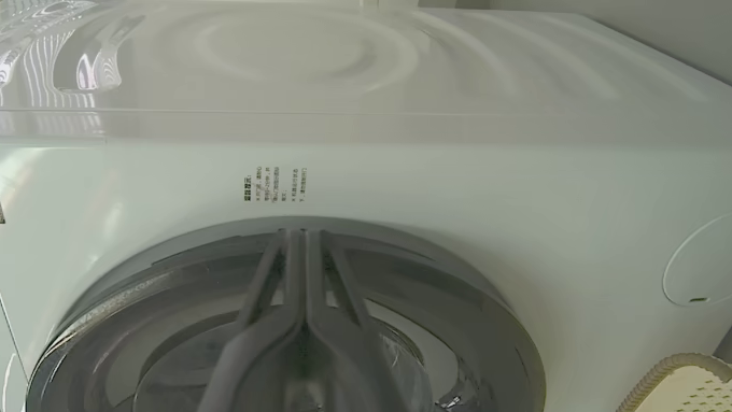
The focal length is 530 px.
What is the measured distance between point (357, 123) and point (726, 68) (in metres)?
0.45

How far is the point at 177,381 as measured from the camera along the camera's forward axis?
493mm

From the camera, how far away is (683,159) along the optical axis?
1.450ft

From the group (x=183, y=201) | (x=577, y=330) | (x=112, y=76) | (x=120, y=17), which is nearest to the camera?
(x=183, y=201)

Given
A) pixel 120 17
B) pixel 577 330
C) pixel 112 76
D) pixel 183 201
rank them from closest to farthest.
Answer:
pixel 183 201
pixel 112 76
pixel 577 330
pixel 120 17

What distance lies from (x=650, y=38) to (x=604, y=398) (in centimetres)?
45.5

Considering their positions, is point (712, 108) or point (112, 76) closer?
point (112, 76)

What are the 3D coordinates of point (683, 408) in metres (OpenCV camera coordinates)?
(0.285, 0.184, 0.517)

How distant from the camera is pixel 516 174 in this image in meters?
0.42

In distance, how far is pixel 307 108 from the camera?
0.43m

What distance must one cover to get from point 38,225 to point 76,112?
3.62 inches

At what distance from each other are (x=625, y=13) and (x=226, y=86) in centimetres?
59.6

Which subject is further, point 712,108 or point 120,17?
point 120,17

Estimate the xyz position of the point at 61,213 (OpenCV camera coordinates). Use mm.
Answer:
(-230, 6, 372)

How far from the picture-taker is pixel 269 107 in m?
0.42

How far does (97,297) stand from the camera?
0.39m

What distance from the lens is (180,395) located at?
0.50 meters

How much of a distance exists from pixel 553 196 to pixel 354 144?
0.17 m

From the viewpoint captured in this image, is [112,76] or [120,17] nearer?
[112,76]

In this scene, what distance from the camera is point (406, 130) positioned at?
0.41 metres

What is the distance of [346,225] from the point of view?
405 mm

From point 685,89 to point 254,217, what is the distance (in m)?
0.47

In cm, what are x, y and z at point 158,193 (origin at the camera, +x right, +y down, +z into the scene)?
(-15.5, -1.0, 37.7)
